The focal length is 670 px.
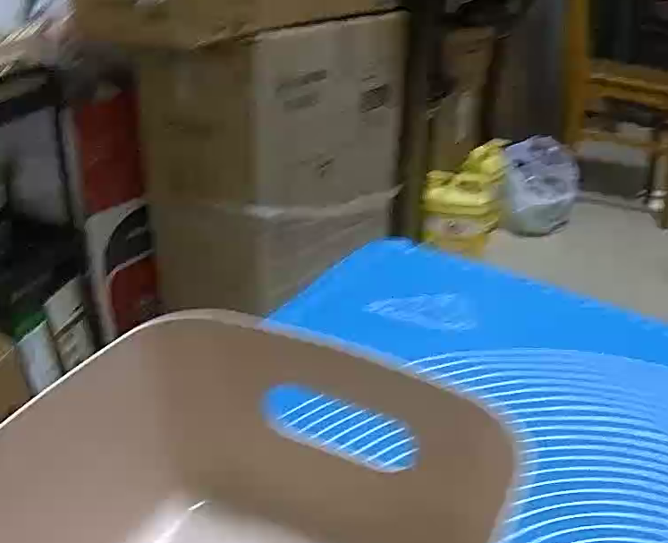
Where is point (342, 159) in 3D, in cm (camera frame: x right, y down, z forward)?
(1.0, -19.0, 112.1)

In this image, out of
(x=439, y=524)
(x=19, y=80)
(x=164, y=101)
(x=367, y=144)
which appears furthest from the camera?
(x=367, y=144)

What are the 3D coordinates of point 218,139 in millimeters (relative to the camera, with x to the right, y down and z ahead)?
(-170, -198, 964)

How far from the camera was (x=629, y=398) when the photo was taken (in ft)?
1.500

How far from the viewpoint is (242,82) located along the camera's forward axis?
2.949 ft

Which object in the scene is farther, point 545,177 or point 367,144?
point 545,177

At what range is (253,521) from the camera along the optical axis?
35.7 cm

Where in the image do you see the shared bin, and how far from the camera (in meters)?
(141, 479), 0.342 meters

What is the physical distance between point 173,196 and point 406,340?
2.170 ft

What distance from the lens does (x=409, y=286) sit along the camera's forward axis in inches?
23.43

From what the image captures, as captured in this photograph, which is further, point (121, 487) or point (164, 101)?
point (164, 101)

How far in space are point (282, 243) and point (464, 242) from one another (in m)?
0.611

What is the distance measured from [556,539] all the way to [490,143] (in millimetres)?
1525

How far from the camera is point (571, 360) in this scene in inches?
19.61

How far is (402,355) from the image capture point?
504 millimetres

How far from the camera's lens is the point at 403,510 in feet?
1.021

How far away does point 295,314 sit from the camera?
0.558m

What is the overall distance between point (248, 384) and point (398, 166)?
1.040 metres
